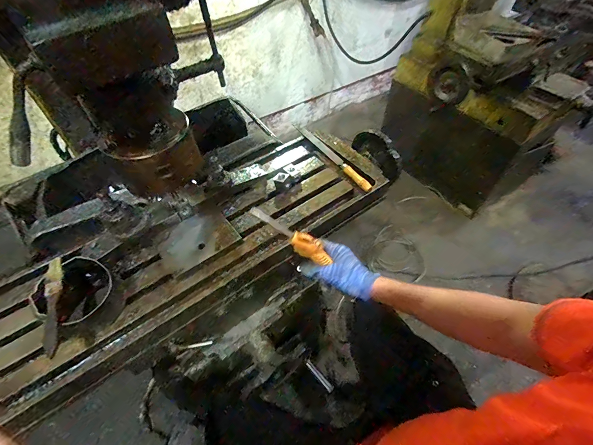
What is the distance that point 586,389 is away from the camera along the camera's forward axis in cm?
22.1

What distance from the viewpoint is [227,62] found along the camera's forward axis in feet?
5.527

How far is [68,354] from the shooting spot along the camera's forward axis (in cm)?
45.8

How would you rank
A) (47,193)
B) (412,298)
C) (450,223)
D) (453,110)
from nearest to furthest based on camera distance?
(412,298), (47,193), (453,110), (450,223)

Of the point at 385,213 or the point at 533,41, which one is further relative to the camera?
the point at 385,213

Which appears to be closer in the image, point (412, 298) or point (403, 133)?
point (412, 298)

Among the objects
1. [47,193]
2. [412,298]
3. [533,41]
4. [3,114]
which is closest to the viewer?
[412,298]

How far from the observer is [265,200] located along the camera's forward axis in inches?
24.76

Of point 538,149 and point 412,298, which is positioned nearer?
point 412,298

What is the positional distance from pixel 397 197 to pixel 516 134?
2.084ft

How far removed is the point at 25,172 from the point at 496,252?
2.488 meters

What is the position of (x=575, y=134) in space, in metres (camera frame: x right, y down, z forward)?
(1.351, -0.426, 1.495)

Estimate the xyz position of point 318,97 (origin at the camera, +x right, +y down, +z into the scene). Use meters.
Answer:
(0.156, -0.880, 2.173)

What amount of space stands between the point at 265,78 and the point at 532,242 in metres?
1.832

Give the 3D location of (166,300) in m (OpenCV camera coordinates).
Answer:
(-0.213, 0.127, 0.504)

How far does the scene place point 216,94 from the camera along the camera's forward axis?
169.0 centimetres

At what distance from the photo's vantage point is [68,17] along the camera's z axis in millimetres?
275

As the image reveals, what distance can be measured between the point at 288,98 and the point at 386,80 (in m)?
0.856

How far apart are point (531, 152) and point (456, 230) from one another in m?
0.557

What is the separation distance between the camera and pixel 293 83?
200.3 centimetres

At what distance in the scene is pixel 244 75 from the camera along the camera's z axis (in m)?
1.762

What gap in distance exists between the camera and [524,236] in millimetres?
1806

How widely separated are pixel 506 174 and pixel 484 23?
1037 millimetres
